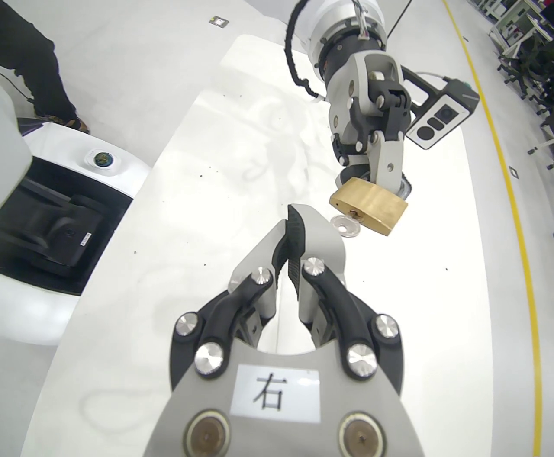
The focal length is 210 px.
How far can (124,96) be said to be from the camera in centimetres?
115.1

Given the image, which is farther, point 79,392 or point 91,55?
point 91,55

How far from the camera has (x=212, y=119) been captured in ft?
1.174

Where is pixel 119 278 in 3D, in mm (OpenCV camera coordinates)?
(-198, 76, 242)

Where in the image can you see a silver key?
(344,226)

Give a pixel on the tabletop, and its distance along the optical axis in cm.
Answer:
(181, 224), 28.1 cm

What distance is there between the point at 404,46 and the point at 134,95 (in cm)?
291.6

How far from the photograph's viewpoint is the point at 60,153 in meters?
0.444

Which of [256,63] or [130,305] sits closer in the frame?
[130,305]

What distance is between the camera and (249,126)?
36.7cm

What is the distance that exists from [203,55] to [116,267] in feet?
5.608

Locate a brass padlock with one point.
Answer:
(370,205)

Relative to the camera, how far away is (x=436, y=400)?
252mm

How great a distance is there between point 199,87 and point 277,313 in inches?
58.83

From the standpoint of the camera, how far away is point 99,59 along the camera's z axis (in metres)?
1.224

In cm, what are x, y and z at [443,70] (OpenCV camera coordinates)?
(194.9, -175.1, 228.4)

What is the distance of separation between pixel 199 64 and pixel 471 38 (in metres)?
4.580

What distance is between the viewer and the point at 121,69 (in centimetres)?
122.3

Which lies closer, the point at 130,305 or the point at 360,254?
the point at 130,305

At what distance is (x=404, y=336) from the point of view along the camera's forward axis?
27.7cm
